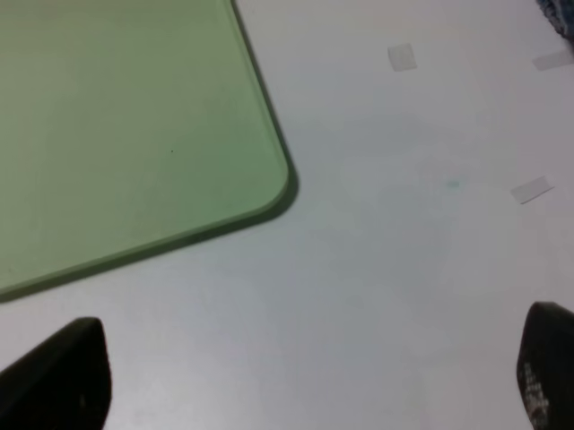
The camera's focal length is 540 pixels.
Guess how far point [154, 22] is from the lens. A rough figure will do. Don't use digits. Four hundred seventeen millimetres
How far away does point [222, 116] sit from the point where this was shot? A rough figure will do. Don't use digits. Three hundred seventy-seven millimetres
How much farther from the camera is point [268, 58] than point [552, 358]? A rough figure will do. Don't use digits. Three hundred twenty-three millimetres
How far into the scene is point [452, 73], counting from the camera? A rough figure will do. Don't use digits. Three hundred ninety-three millimetres
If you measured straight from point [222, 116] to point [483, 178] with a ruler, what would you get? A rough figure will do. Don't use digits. One hundred seventy-eight millimetres
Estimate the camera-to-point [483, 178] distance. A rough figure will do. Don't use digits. Three hundred forty-eight millimetres
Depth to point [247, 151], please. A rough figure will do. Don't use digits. Three hundred sixty-five millimetres
